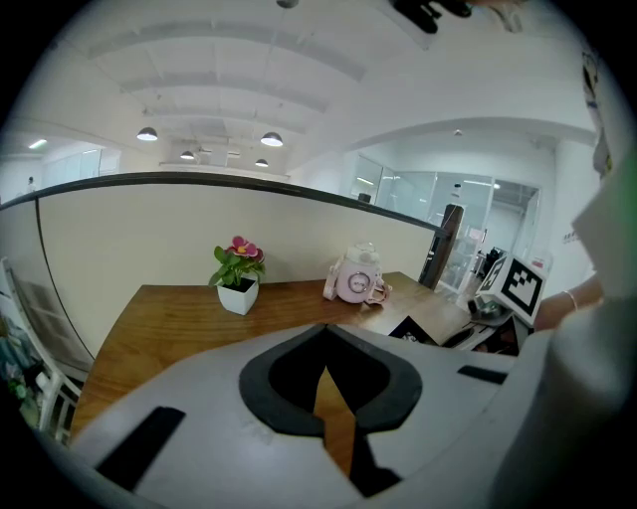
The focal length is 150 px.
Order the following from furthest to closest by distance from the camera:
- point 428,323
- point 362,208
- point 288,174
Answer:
1. point 288,174
2. point 362,208
3. point 428,323

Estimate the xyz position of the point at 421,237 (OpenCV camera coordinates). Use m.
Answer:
(0.541, -0.075, 0.723)

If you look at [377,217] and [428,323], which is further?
[377,217]

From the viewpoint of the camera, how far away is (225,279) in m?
0.243

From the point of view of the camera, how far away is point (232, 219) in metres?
0.320

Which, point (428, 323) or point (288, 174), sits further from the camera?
point (288, 174)

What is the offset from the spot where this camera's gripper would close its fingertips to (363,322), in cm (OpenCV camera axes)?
(9.4, 12.0, 22.4)

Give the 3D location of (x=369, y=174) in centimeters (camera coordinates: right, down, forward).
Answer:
(118.6, -189.3, 337.0)

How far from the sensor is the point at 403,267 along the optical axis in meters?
0.737

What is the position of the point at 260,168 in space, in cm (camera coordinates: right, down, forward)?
(-210.0, -283.0, 453.9)

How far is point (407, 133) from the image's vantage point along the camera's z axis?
4.955 ft

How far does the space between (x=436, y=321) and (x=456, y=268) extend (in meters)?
3.050

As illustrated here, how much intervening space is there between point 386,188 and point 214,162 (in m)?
5.348

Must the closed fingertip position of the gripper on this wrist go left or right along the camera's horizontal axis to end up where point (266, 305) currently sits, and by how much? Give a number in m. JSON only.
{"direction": "left", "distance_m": 0.138}

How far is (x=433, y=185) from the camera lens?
282.8 cm

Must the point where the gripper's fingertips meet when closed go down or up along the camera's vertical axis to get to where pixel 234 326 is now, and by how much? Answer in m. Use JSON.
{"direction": "down", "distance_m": 0.095}

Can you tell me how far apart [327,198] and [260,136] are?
16.684 feet

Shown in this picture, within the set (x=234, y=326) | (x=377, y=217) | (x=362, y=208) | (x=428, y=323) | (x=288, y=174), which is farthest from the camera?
(x=288, y=174)

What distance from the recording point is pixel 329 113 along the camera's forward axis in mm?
2672

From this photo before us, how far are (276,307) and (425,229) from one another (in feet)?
2.693

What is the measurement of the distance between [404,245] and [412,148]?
3733 millimetres

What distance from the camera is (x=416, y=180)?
10.402 ft

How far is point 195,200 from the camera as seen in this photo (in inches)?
10.48

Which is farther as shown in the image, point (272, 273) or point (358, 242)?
point (358, 242)

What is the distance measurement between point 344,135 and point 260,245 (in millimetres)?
3094

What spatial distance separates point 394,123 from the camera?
1548mm

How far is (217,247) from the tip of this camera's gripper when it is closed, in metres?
0.243
